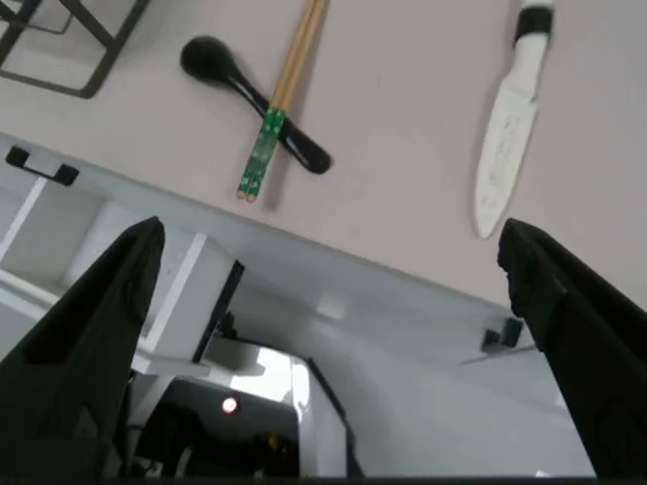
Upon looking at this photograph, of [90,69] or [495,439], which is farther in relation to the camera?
[495,439]

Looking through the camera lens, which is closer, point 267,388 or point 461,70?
point 461,70

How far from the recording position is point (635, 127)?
1.021 ft

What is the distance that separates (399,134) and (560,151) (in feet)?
0.36

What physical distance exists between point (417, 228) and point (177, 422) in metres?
0.74

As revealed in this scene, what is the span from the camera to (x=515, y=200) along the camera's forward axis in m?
0.30

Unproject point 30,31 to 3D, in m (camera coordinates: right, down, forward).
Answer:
(-0.278, -0.200, 0.400)

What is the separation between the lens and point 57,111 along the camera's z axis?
37.3cm

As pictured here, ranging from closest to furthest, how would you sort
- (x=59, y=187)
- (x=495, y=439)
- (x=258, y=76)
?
(x=258, y=76)
(x=59, y=187)
(x=495, y=439)

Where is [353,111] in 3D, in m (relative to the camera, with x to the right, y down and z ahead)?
(0.023, -0.101, 0.339)

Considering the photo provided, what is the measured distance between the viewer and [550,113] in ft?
1.05

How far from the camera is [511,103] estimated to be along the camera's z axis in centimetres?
31.4

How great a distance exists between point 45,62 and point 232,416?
0.67m

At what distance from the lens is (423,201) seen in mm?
310

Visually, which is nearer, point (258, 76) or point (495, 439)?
point (258, 76)

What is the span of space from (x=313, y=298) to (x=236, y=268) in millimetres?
154

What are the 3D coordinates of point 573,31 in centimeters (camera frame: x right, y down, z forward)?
(19.0, -16.1, 34.0)

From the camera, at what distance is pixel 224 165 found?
337mm

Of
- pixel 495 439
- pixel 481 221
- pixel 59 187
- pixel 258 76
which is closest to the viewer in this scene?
pixel 481 221

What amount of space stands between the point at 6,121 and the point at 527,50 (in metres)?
0.44

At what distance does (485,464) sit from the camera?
0.94 metres

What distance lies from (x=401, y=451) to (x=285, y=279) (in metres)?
0.54

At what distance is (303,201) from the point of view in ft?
1.05
